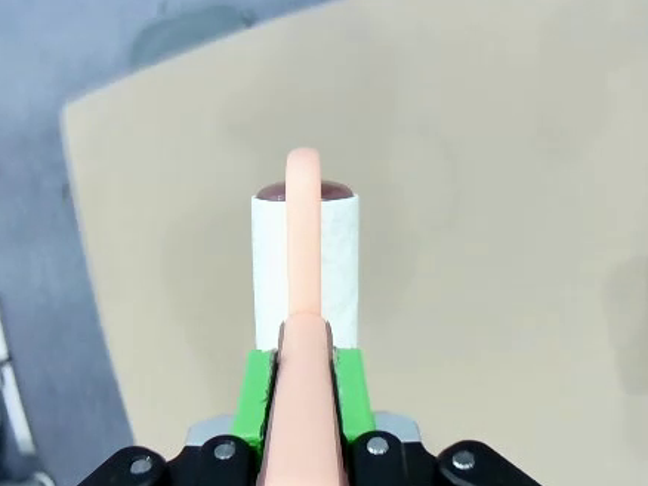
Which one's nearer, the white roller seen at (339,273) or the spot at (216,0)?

white roller seen at (339,273)

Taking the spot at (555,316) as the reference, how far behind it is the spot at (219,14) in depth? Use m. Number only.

0.990

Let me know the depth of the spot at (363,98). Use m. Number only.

0.491

